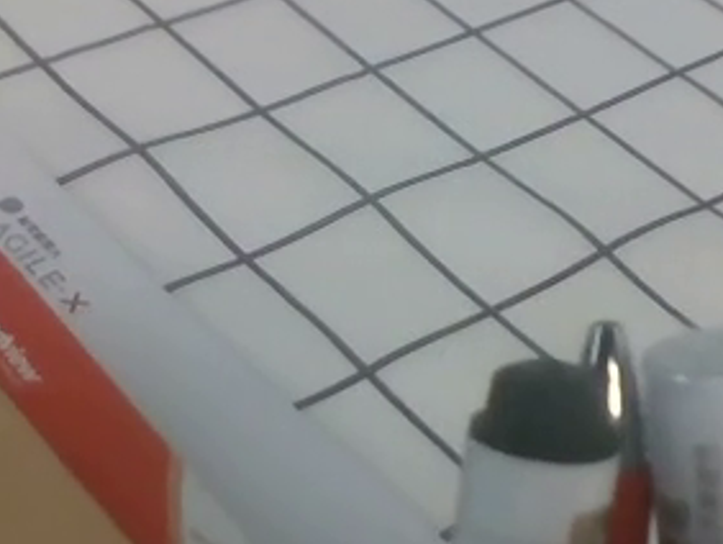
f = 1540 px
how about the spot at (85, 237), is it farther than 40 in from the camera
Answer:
no
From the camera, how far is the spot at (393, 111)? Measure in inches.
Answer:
The spot at (393, 111) sits about 17.0 in away.
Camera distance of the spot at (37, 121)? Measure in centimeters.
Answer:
Its depth is about 41.1 cm.
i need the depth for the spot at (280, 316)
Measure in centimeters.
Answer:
I'd say 36.2 cm.
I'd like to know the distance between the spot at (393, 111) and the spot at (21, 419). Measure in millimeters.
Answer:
It comes to 172 mm.
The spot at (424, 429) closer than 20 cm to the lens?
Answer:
no
